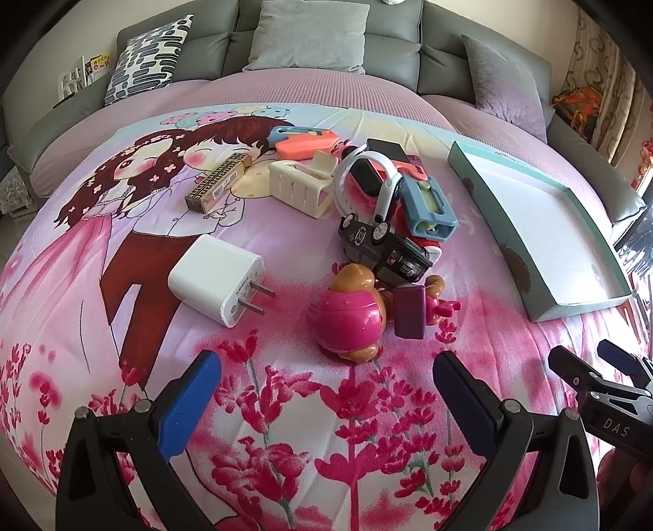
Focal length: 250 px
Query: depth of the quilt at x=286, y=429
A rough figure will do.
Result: 101 millimeters
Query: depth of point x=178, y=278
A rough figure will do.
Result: 120 millimeters
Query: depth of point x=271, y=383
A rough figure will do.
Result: 114 millimeters
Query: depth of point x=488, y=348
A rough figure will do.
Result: 133 millimeters
